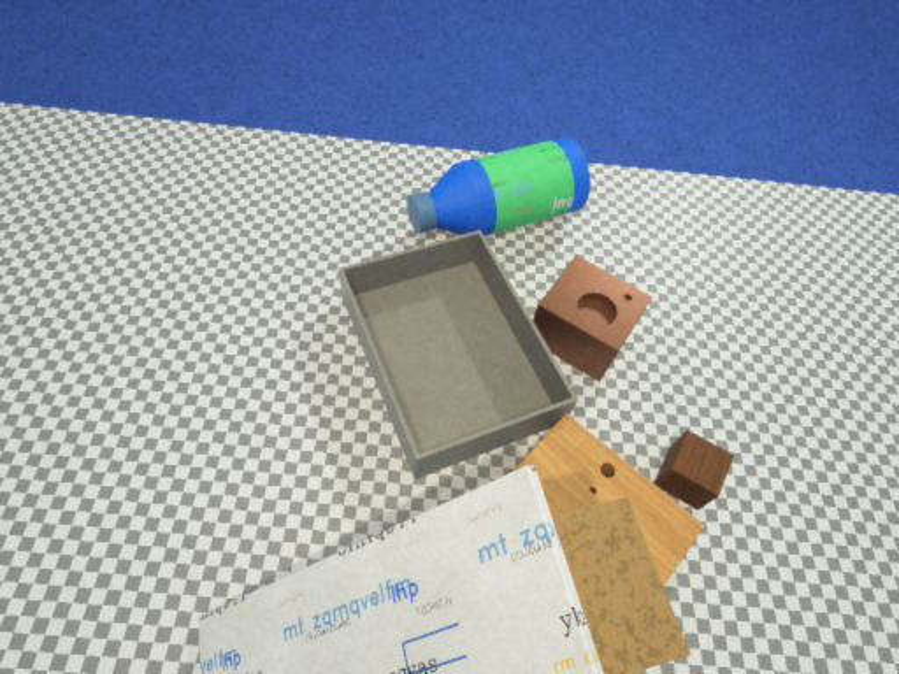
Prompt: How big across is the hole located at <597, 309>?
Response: About 2.8 cm.

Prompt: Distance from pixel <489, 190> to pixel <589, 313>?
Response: About 11.7 cm.

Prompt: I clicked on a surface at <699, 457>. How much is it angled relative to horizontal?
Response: About 0°.

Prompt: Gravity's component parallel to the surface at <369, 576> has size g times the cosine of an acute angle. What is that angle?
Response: About 49°.

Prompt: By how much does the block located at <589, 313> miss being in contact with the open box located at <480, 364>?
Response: About 0.5 cm.

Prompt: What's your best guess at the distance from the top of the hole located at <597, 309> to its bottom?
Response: About 0.7 cm.

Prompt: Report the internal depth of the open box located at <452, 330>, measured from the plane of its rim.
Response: About 3.2 cm.

